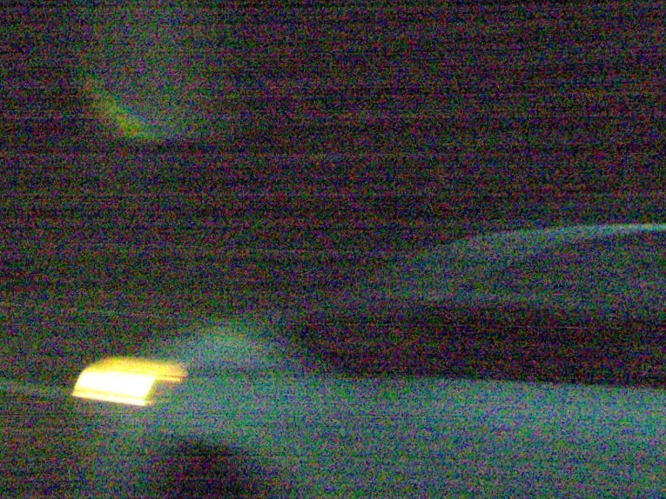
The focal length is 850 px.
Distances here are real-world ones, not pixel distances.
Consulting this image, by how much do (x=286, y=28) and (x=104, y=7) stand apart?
4434 mm

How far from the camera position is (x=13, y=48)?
17.4 meters

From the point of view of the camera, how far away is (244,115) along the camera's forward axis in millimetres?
15232

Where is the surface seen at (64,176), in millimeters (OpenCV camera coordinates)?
(-5397, -1411, 16603)

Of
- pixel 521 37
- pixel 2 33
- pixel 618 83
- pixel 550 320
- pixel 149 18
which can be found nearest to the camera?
pixel 550 320

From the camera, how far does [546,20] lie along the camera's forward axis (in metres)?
13.7

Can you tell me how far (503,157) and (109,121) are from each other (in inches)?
243

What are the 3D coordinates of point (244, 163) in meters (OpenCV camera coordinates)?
(-1.59, -1.48, 15.19)

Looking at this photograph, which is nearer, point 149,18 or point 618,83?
point 149,18

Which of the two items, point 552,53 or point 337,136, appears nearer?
point 552,53

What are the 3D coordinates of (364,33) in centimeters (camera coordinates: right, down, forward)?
(50, -350, 1455)

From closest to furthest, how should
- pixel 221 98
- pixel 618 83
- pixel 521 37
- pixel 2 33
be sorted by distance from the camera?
pixel 618 83 → pixel 521 37 → pixel 221 98 → pixel 2 33

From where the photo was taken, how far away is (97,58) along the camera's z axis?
11.6 metres

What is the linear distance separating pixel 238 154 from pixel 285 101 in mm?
1306

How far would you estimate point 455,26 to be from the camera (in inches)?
554

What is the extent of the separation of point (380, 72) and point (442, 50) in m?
1.06

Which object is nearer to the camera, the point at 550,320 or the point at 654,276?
the point at 654,276

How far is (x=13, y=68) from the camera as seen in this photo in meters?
17.5

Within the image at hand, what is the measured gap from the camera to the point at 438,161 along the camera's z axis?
14360 mm

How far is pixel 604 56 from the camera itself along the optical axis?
13.3 m

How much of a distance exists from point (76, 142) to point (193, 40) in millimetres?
4349

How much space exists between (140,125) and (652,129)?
7175 millimetres

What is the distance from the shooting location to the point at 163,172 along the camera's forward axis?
15859mm
